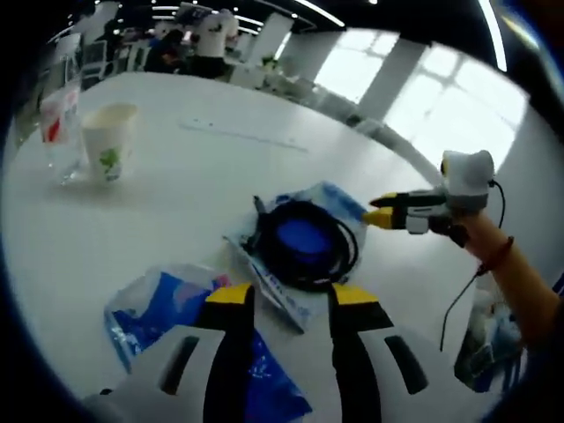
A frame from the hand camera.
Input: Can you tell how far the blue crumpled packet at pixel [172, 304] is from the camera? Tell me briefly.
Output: Close to 8.0cm.
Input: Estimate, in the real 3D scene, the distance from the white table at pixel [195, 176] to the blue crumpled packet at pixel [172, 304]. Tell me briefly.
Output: Somewhere around 16.9cm.
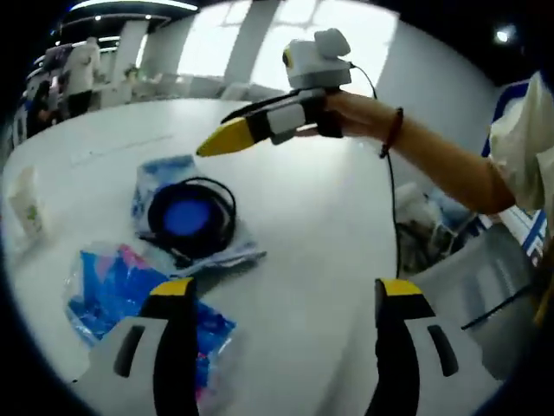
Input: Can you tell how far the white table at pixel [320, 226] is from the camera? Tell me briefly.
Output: Close to 27.8cm.
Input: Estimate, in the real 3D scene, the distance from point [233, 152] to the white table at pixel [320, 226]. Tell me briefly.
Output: Somewhere around 18.6cm.
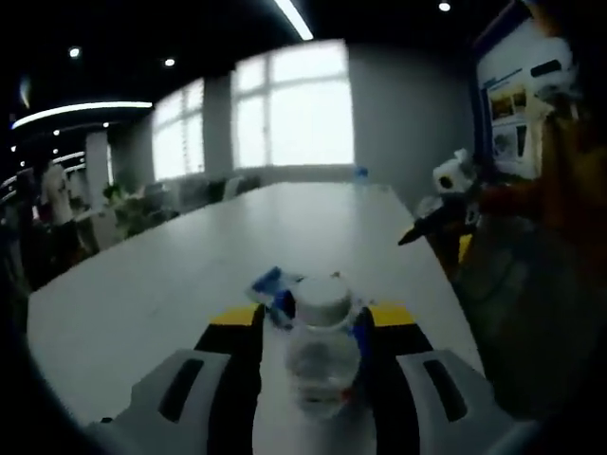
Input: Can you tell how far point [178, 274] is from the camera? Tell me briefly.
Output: Close to 41.6cm.
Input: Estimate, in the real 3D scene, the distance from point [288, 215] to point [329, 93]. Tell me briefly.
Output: Somewhere around 195.2cm.
